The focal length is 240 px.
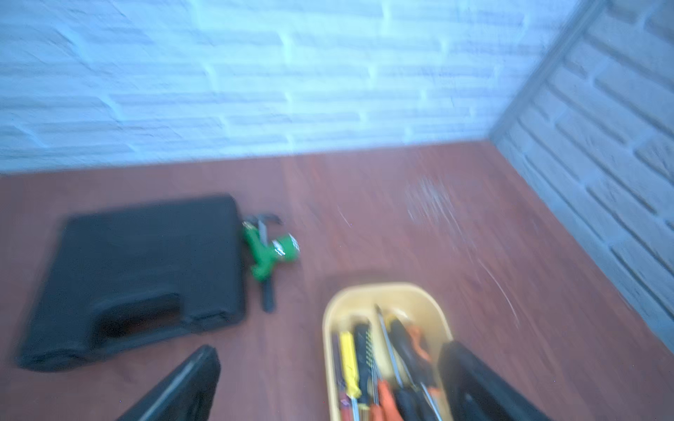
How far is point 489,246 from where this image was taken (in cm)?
46.0

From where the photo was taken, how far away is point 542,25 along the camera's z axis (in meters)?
0.498

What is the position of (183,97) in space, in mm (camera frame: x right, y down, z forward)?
(-288, -215, 457)

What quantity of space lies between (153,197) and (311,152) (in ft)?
1.100

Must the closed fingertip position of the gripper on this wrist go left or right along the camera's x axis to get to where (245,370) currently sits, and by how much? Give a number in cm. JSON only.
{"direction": "left", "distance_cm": 11.6}

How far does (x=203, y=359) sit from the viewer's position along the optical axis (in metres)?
0.083

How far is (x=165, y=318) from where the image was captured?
0.331 m

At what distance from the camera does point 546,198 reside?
1.926ft

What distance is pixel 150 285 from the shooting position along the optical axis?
30.3 cm

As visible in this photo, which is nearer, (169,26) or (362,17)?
(169,26)

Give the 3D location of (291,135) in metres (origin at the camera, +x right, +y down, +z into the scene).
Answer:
(-0.096, -0.176, 0.558)

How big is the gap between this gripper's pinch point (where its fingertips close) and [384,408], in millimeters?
265

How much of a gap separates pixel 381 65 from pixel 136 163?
0.556 meters

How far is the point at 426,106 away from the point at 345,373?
562 mm

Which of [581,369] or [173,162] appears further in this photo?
[173,162]

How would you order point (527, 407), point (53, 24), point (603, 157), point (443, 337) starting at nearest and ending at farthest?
point (527, 407), point (443, 337), point (53, 24), point (603, 157)

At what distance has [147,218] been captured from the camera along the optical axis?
35.7 centimetres

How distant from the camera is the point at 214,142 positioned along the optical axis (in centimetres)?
52.8

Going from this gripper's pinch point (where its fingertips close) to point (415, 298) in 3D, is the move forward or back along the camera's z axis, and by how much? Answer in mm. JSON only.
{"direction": "forward", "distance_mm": 245}

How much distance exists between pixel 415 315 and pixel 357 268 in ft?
0.364

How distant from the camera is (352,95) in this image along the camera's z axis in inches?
20.47

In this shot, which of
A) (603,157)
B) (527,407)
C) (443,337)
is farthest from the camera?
(603,157)

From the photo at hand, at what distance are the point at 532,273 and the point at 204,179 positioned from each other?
665mm

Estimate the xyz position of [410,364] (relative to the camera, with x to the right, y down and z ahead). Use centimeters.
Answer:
(10.3, 18.4, 31.1)

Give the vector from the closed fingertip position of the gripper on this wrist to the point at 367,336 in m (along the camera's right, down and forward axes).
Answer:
(0.049, 0.107, 0.232)

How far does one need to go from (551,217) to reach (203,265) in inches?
27.67

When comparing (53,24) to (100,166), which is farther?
(100,166)
